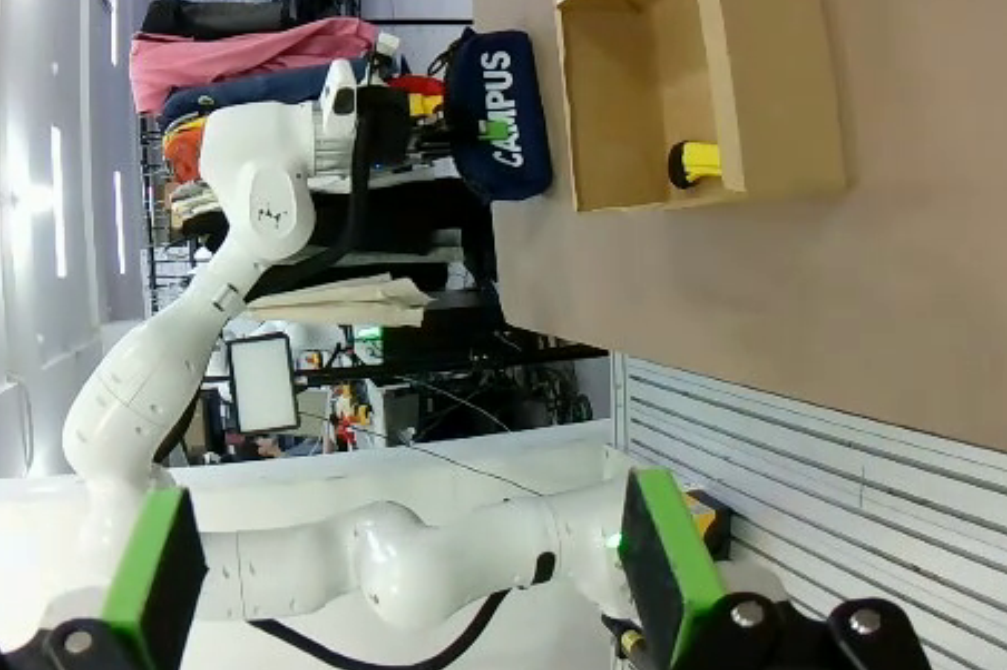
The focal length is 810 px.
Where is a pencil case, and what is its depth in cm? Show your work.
Position in the image: (489, 114)
Edges: (483, 34), (507, 202)
Span in pixels = √((507 - 483)² + (202 - 34)²) = 170 px
True span ≈ 20.4 cm
Depth = focal length · true span / span in pixels = 810 · 20.4 / 170 = 97.2 cm
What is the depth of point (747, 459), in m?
0.782
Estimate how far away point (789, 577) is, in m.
0.700
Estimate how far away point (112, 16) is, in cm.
656.2
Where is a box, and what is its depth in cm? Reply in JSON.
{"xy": [756, 47], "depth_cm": 43.3}
